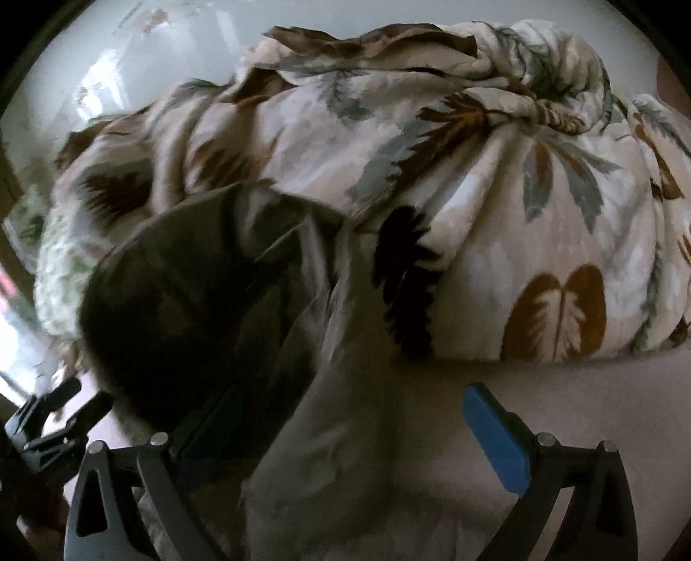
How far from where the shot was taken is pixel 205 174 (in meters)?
0.194

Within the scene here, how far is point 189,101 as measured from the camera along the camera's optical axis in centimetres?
21.7

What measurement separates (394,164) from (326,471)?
20.3cm

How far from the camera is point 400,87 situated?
6.58 inches

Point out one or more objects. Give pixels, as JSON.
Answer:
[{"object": "blanket", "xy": [346, 453]}]

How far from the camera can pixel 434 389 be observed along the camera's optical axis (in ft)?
0.822

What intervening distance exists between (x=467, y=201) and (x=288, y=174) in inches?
5.80

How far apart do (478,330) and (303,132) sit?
231 millimetres

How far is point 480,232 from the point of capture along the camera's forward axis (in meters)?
0.179

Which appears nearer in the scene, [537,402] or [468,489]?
[468,489]

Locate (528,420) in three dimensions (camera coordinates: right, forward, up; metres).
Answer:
(0.182, 0.206, -0.119)

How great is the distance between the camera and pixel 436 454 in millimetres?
208

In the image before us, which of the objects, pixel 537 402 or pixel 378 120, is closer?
pixel 378 120

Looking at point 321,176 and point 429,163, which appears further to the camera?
point 321,176

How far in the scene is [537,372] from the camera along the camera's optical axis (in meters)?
0.234

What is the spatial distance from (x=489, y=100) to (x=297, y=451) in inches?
11.56

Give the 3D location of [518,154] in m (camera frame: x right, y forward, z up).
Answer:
(0.137, 0.158, 0.121)

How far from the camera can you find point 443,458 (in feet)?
0.667
